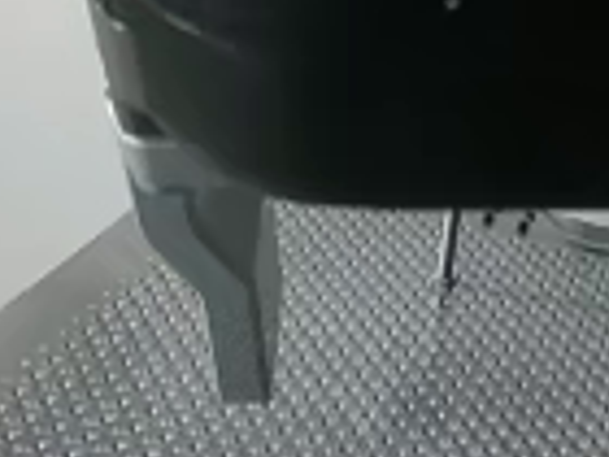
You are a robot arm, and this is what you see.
Guess how far the spot at (276, 424) is from the lens. Answer in mm. Answer: It's roughly 809 mm from the lens.
The spot at (384, 385) is how far from the camera? Answer in mm. Answer: That's 856 mm.
Could you check which is nearer to the camera, the spot at (32, 406) or the spot at (54, 124)? Answer: The closer one is the spot at (32, 406).
Please determine how far apart the spot at (376, 411) and the spot at (250, 450) are. Answer in mm. Answer: About 91 mm, straight-line.
So how far away from us is the spot at (250, 450) in this picture? Answer in mm. Answer: Its depth is about 783 mm.
How far does the camera sit from the spot at (84, 232)? Answer in mm. Answer: About 1960 mm from the camera.
What depth does the camera see the spot at (376, 411) at? Answer in mm. Answer: 828 mm.
what's the real distance the spot at (54, 124) to the spot at (84, 232)
Answer in mm. Answer: Best guess: 168 mm.
